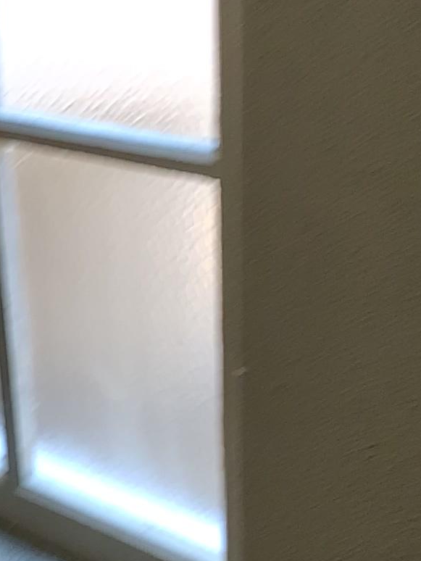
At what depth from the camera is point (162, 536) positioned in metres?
2.56

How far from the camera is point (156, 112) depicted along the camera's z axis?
2071 millimetres

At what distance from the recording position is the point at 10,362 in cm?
257

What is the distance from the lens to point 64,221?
2347 millimetres

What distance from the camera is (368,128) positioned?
61.1 inches

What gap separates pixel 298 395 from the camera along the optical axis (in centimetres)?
176

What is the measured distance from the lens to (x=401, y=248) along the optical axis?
62.1 inches
